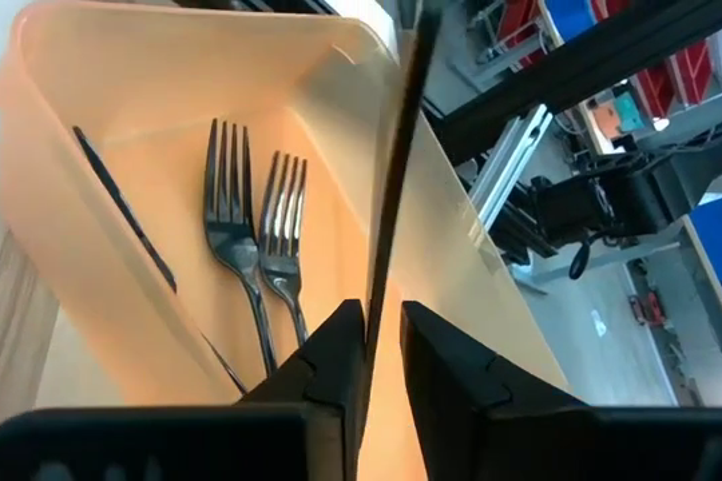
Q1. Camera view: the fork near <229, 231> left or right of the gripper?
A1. Left

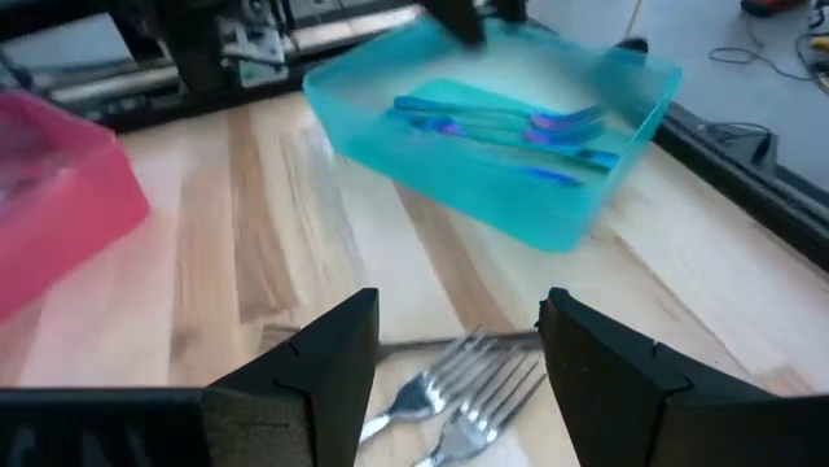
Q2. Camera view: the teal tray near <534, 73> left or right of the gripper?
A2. Right

